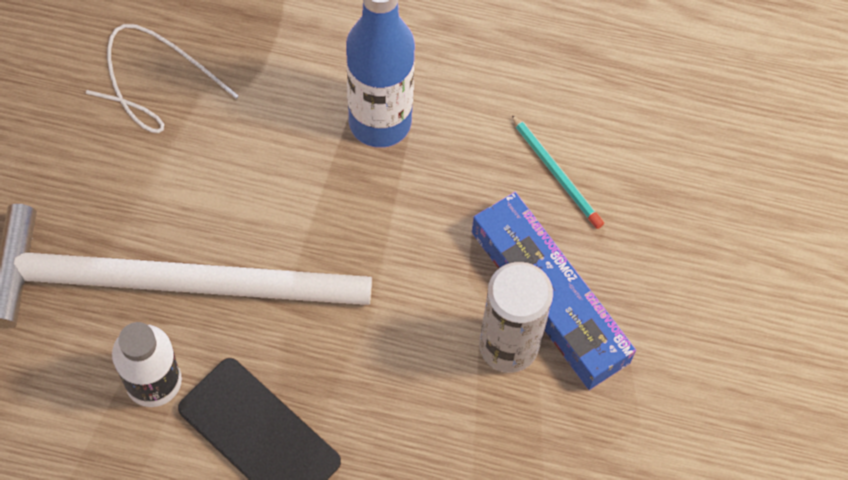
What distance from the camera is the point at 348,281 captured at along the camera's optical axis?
4.666 feet

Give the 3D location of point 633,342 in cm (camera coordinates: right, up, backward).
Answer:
(18.8, -9.2, -143.3)

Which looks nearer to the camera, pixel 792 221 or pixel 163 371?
pixel 163 371

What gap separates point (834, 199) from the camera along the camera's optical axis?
1495 mm

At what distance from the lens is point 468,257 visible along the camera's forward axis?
4.797 ft

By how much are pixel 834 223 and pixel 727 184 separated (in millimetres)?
104

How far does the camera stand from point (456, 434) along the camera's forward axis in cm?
139.5

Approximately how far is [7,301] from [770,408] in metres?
0.68

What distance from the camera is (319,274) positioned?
1429mm

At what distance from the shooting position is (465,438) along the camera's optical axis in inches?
54.86

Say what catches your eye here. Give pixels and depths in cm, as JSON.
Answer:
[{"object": "pencil", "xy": [558, 173], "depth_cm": 148.9}]

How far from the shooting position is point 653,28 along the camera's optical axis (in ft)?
5.13

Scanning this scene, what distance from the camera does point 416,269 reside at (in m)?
1.46

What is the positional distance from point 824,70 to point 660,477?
44.5 cm

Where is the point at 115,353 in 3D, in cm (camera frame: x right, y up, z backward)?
(-25.7, -9.5, -133.4)

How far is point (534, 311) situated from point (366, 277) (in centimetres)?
19.4

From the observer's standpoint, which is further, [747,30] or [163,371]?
[747,30]

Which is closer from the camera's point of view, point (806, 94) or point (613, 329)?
point (613, 329)
